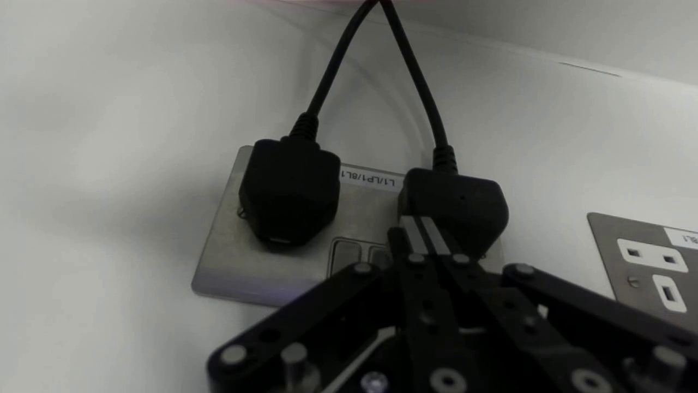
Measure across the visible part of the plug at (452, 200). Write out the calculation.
Physical size ≈ 5.1 cm
Opposite edges: (407, 173), (502, 231)
Size in pixels = √((502 - 407)² + (231 - 173)²) = 111 px
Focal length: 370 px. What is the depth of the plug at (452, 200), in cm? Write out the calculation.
Distance = focal length × physical size / size in pixels = 370 × 5.1 / 111 = 17.0 cm
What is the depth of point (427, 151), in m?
0.23
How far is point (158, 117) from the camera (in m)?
0.21
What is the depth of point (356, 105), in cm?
24.4
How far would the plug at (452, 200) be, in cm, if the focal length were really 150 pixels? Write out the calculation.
Distance = focal length × physical size / size in pixels = 150 × 5.1 / 111 = 6.9 cm
